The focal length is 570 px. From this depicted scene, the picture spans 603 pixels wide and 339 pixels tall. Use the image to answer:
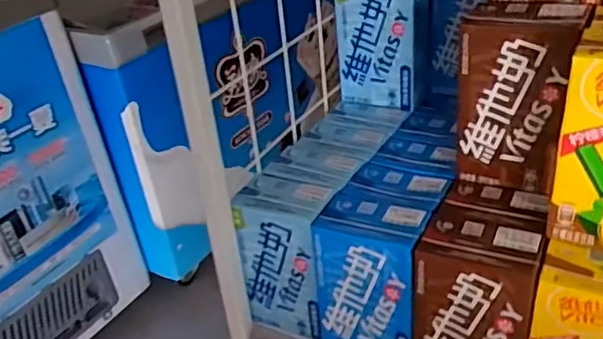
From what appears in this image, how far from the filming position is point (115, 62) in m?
1.332

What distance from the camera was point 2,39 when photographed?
1.149 m

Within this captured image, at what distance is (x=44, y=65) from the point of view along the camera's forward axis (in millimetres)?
1219

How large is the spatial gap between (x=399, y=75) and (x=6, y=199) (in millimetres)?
978

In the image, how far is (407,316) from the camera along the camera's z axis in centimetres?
34.6

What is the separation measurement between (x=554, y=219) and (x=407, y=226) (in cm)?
7.9

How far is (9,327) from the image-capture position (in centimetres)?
123.0

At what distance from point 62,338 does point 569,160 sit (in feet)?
4.442

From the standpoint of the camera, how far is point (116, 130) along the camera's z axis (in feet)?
4.480

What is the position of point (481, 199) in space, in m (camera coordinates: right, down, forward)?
(0.112, 0.018, 0.358)

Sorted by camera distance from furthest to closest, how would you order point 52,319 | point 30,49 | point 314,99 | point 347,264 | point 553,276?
point 52,319 → point 30,49 → point 314,99 → point 347,264 → point 553,276

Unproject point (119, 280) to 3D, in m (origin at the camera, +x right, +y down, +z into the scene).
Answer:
(-0.472, 0.287, 1.482)

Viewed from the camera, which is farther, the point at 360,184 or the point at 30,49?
the point at 30,49

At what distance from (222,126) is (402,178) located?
12.6cm

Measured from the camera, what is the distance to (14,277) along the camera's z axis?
1215mm

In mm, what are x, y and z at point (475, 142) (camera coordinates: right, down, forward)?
(108, -17, 358)

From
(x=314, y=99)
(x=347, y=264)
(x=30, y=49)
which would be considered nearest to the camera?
(x=347, y=264)

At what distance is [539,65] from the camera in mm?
315

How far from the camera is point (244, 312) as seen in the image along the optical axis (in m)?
0.422

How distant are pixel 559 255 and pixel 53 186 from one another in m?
1.157

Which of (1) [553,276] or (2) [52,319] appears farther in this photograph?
(2) [52,319]

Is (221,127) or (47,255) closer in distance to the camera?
(221,127)

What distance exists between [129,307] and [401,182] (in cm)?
132.5
